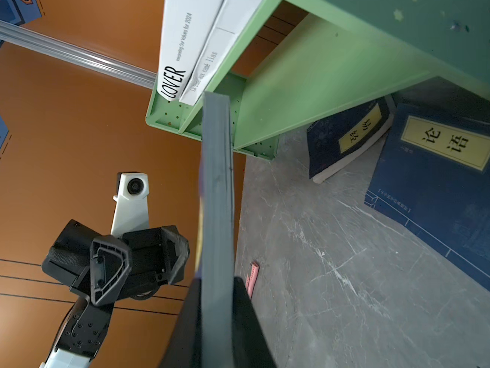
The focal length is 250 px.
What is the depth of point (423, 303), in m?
0.282
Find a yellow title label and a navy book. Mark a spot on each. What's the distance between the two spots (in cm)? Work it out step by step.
Yellow title label: pixel (460, 145), depth ≈ 26.4 cm
Navy book: pixel (343, 134), depth ≈ 45.2 cm
Offset in the image plane ≈ 3.5 cm
Depth offset = 45.2 - 26.4 = 18.8 cm
Distance = √(offset in the image plane² + depth offset²) = √(3.5² + 18.8²) = 19.1 cm
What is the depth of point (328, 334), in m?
0.392
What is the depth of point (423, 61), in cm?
19.6
